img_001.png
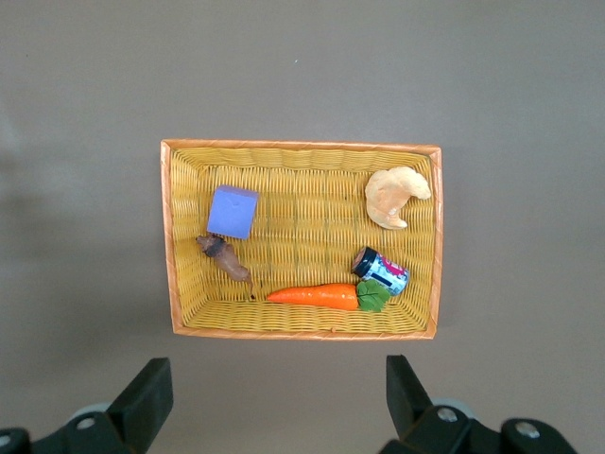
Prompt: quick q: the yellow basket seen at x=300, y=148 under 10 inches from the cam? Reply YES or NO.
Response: NO.

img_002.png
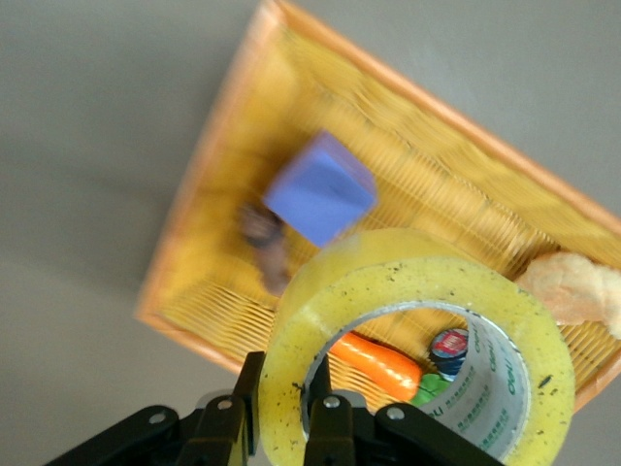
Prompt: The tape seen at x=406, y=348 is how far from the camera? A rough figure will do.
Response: 16 inches.

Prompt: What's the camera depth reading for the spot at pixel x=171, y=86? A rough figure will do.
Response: 13 inches.

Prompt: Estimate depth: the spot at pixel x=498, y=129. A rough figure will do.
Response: 13 inches.

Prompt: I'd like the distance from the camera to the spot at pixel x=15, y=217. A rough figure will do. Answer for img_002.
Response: 15 inches.

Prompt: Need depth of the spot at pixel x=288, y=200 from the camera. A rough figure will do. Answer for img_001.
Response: 23 inches.

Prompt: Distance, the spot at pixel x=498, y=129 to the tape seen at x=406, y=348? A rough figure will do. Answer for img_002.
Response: 9 inches.

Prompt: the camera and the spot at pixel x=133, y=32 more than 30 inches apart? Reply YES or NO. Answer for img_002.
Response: NO.

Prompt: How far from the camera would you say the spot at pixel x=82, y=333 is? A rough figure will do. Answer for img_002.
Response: 17 inches.

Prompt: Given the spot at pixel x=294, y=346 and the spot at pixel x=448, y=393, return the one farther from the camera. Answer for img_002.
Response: The spot at pixel x=448, y=393.

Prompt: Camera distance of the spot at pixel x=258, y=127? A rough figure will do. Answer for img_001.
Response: 22 inches.

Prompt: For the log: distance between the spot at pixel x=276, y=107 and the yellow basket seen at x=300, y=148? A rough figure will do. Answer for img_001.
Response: 4 inches.

